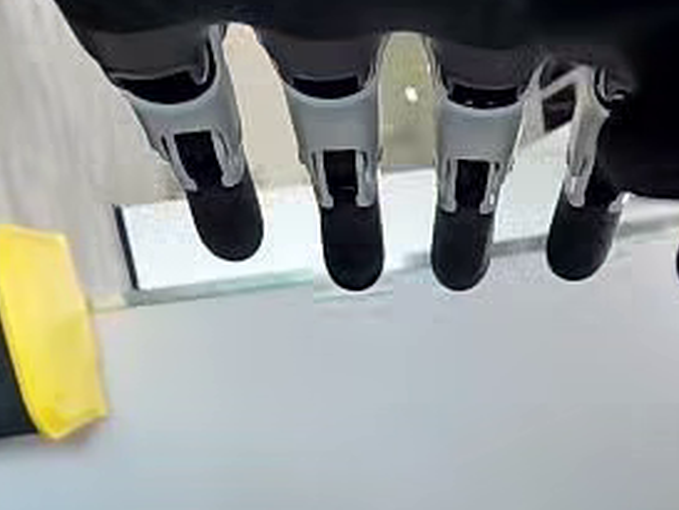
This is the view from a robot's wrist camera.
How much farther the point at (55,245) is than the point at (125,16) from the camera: 1.24 meters.
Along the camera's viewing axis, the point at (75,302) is 1.36 meters out.
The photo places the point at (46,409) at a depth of 1.22 meters.
